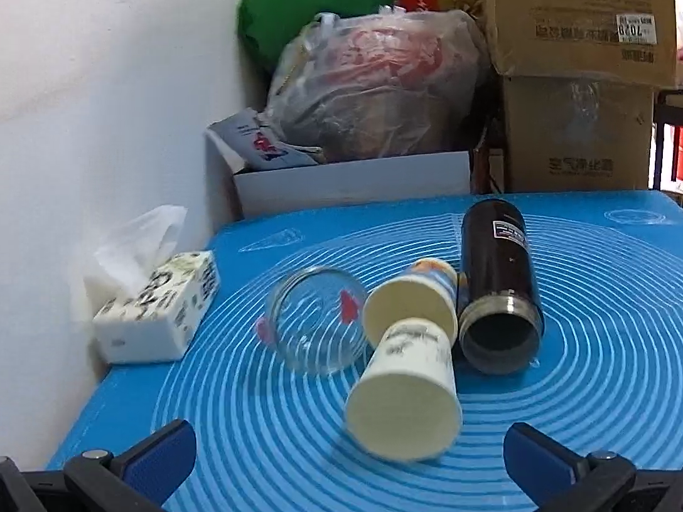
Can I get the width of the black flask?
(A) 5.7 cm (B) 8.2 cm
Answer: A
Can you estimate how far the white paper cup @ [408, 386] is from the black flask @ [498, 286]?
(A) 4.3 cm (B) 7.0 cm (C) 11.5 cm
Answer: C
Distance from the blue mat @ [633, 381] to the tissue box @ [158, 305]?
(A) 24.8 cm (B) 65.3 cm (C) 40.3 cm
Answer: C
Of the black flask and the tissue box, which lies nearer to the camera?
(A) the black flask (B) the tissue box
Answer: A
